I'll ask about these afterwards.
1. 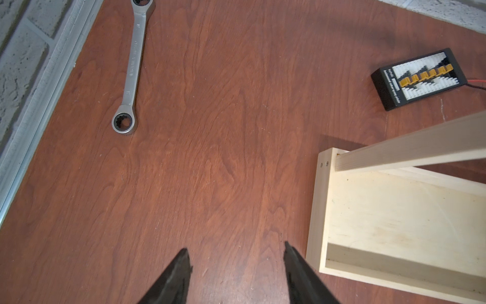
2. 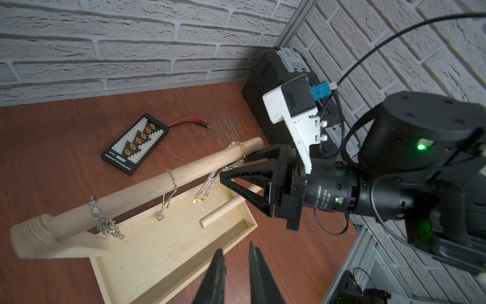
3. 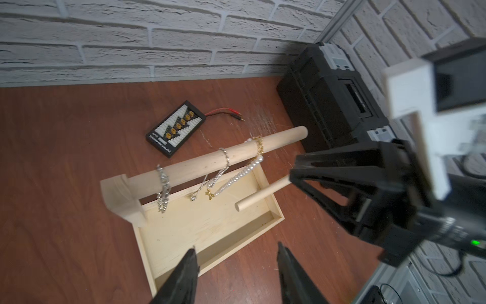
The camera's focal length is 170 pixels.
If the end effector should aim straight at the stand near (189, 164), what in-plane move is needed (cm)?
left 4.6 centimetres, up 1.1 centimetres
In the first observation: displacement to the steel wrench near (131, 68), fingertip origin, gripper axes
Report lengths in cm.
left 17.1 centimetres, up 8.3 centimetres, forward 23.9 centimetres
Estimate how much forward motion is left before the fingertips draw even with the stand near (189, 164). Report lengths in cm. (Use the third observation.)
7.4 centimetres
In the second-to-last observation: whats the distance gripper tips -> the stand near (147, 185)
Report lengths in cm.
10.7 centimetres
